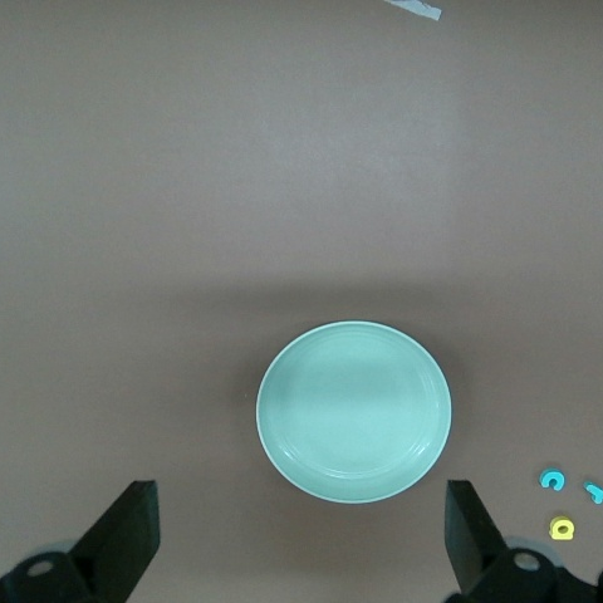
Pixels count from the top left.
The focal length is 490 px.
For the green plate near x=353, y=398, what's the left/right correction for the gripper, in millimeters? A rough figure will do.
My estimate is 30 millimetres to the right.
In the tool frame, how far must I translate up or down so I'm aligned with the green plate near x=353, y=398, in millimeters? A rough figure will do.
You'd move 65 millimetres down.
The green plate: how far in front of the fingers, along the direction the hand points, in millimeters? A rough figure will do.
345 millimetres ahead.
